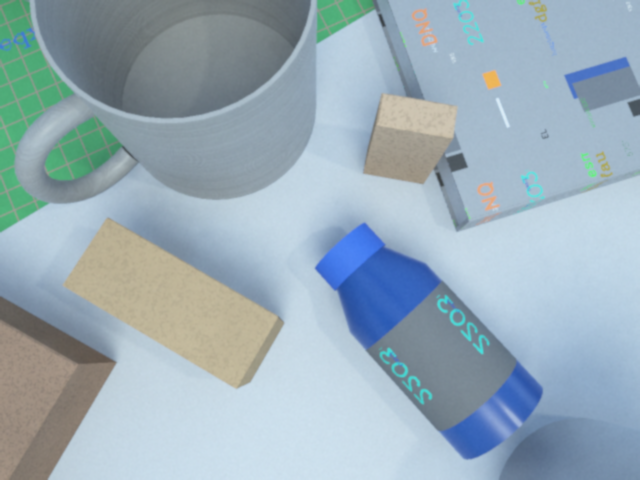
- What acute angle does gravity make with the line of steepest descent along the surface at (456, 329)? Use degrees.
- 67°
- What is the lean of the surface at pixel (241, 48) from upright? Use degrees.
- 90°
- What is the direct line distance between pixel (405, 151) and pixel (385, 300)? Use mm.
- 63 millimetres
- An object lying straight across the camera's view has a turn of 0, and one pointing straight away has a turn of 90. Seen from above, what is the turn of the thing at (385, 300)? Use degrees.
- 48°
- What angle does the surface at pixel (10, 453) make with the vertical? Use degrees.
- 90°
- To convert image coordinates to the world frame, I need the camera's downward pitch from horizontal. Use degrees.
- 79°
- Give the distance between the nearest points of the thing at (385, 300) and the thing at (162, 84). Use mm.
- 46 millimetres
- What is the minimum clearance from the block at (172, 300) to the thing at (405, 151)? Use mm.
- 80 millimetres
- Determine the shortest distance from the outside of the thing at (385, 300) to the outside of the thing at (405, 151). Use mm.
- 29 millimetres
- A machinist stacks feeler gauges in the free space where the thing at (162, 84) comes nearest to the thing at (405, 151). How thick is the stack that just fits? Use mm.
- 28 millimetres
